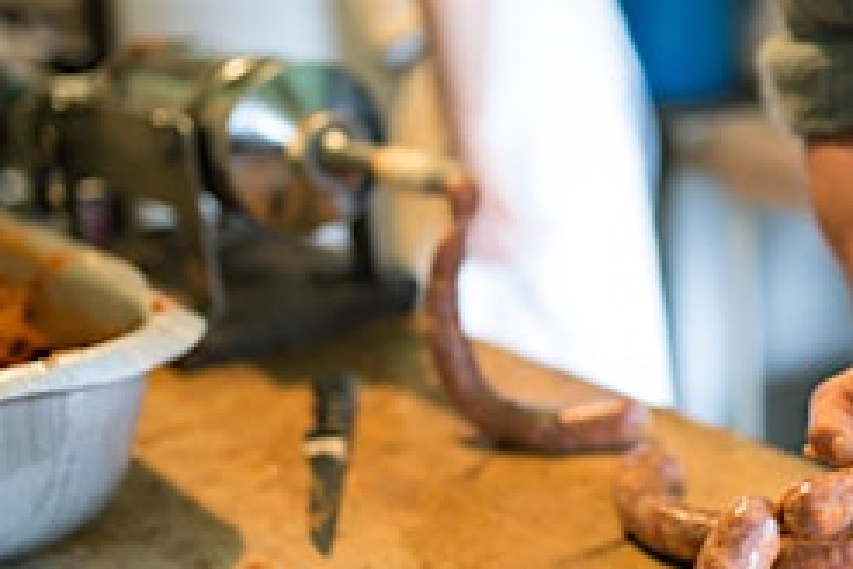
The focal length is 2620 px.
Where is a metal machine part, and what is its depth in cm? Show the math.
Position in the image: (230, 185)
Endpoints: (32, 98), (414, 282)
Apparent span = √((414 − 32)² + (282 − 98)²) = 424 px
Actual span ≈ 36.4 cm
Distance = focal length × actual span / apparent span = 2620 × 36.4 / 424 = 224.9 cm
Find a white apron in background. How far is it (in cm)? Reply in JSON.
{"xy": [553, 175], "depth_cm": 289.0}
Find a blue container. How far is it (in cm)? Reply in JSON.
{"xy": [681, 26], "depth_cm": 375.3}
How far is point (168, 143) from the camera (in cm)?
222.0
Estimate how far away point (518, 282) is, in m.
2.85
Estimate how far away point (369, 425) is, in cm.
207.4
